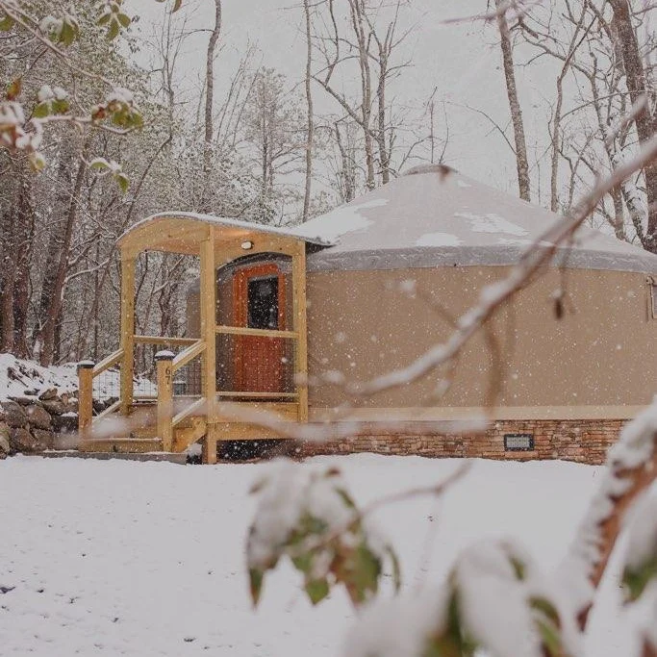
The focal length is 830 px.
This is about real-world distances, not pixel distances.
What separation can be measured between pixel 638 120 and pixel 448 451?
3791mm

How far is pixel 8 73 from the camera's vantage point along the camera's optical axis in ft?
34.6

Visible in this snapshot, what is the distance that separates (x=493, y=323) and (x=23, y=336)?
7.81m

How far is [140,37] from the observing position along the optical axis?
12.7m

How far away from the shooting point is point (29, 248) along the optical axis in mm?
12953

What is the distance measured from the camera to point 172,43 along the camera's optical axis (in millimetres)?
19109

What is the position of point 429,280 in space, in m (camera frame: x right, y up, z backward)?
(0.99, 0.47, -8.09)

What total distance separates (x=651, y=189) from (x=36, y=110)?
24.3 feet

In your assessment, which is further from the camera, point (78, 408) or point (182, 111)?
point (182, 111)

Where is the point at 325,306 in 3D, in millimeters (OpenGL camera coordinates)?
(-29, 223, -8305)

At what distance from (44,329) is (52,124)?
10.2ft

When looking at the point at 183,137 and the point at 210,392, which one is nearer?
the point at 210,392

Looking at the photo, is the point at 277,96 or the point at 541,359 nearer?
the point at 541,359

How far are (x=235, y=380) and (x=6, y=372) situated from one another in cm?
284

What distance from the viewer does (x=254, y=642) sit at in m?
3.99

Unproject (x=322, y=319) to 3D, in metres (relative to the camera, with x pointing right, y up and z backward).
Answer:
(-0.06, 0.09, -8.31)

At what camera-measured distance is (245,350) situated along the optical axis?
30.2 feet

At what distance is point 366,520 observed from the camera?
82 cm

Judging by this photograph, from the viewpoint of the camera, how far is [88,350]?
66.7 ft

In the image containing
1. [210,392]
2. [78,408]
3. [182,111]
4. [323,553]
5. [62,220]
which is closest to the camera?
[323,553]

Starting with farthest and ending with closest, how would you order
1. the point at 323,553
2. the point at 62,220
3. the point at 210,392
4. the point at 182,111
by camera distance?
the point at 182,111 > the point at 62,220 > the point at 210,392 > the point at 323,553

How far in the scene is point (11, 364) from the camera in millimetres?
10070

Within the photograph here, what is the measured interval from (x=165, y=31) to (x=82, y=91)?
9.06m
